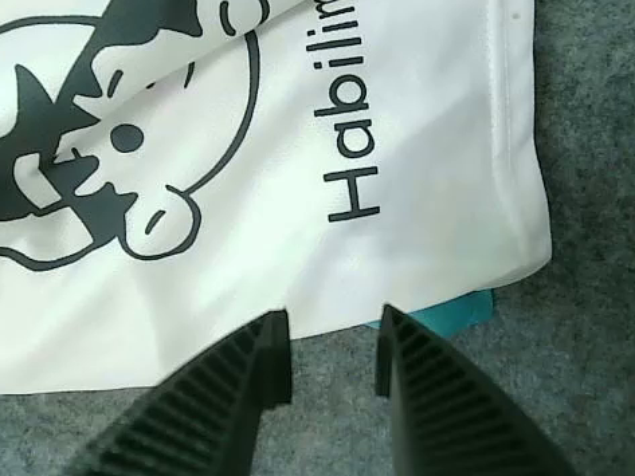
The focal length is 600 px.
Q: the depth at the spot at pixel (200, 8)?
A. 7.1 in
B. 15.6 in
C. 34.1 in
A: A. 7.1 in
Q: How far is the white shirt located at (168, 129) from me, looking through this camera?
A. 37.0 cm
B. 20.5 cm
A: B. 20.5 cm
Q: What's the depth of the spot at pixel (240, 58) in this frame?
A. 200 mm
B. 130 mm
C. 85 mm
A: A. 200 mm
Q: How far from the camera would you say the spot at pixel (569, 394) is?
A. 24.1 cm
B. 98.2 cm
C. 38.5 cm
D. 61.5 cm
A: A. 24.1 cm
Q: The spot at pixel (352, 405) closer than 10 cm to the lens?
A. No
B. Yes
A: A. No
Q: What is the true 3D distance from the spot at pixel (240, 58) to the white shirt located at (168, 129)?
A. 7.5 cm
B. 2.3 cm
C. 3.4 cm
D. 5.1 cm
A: C. 3.4 cm
